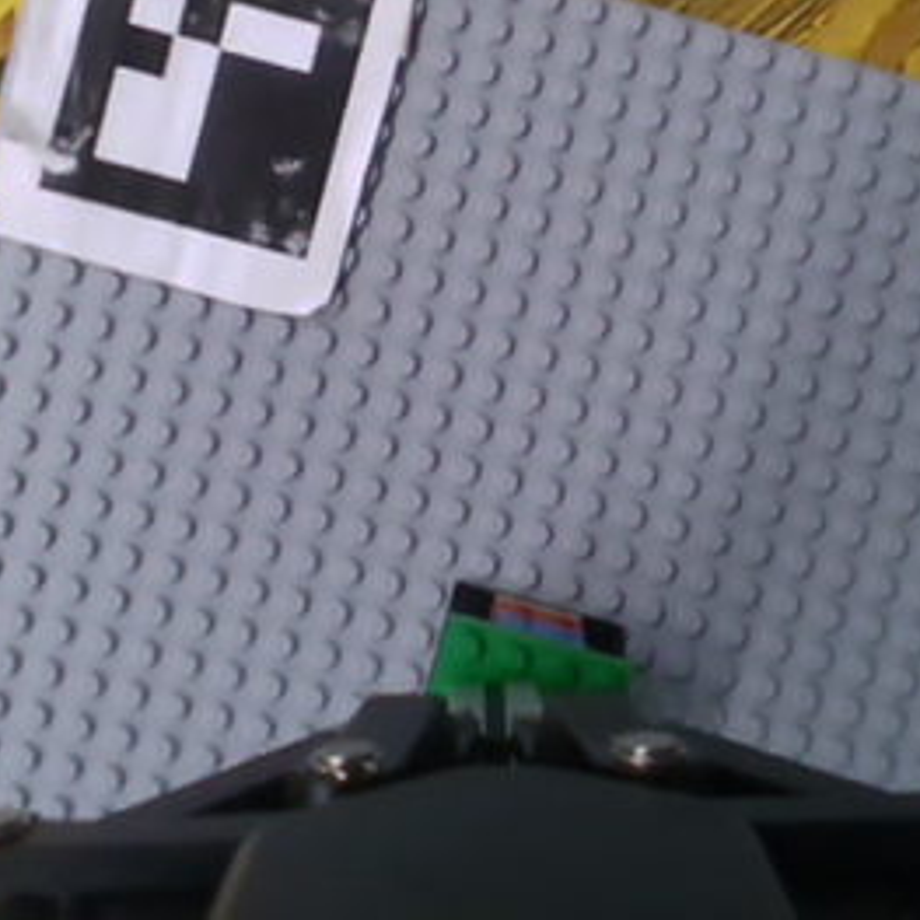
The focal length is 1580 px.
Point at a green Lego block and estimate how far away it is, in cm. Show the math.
Position in the image: (491, 655)
Opposite edges: (439, 655), (606, 655)
Span in pixels = 606 − 439 = 167 px
Real span ≈ 2.9 cm
Distance from the camera = focal length × real span ÷ span in pixels = 1580 × 2.9 ÷ 167 = 27.4 cm
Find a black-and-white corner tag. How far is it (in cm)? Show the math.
Position in the image: (211, 40)
Opposite edges: (19, 36), (376, 136)
Span in pixels = √((376 − 19)² + (136 − 36)²) = 371 px
Real span ≈ 6.7 cm
Distance from the camera = focal length × real span ÷ span in pixels = 1580 × 6.7 ÷ 371 = 28.5 cm
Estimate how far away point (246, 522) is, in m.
0.290
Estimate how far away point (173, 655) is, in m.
0.291
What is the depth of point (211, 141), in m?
0.286
